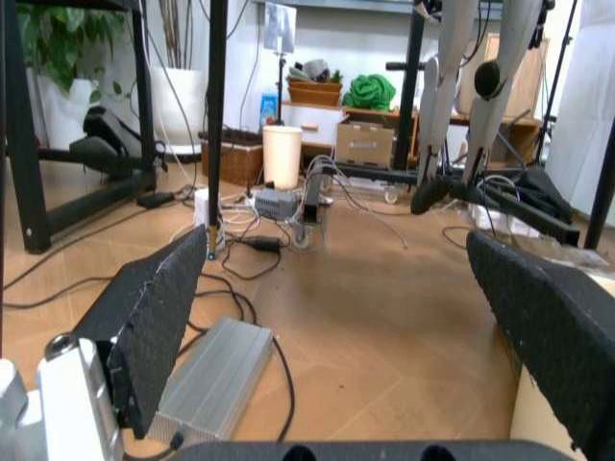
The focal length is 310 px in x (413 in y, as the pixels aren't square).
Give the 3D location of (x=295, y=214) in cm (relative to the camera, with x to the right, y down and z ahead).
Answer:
(-5.1, -6.5, 143.2)

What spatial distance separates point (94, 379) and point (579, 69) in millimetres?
2518

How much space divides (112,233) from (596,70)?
248.0 centimetres

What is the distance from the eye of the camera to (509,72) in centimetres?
103.0

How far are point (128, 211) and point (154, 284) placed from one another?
1506 millimetres

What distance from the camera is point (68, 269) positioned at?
3.113ft

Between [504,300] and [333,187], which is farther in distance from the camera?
[333,187]

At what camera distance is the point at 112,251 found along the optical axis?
1.074m

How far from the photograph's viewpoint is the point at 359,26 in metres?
2.332

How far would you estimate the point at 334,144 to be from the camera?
222.3 centimetres

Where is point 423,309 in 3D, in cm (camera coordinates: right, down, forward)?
(34.7, 17.0, 92.6)

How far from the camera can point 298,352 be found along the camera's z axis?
73.2 cm

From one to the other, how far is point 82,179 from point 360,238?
5.221 ft

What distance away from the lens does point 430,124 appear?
40.86 inches

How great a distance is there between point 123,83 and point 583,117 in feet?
10.097

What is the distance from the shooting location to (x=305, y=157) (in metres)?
2.358

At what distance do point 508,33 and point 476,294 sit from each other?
25.57 inches

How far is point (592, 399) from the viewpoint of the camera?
74 millimetres

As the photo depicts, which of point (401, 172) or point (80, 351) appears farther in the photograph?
point (401, 172)

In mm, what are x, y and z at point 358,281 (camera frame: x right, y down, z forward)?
(173, 120, 1035)

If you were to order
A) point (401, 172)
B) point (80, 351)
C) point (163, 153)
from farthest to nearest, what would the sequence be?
point (163, 153)
point (401, 172)
point (80, 351)

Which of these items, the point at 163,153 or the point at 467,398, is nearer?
the point at 467,398

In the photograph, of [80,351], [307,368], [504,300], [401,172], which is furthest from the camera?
[401,172]
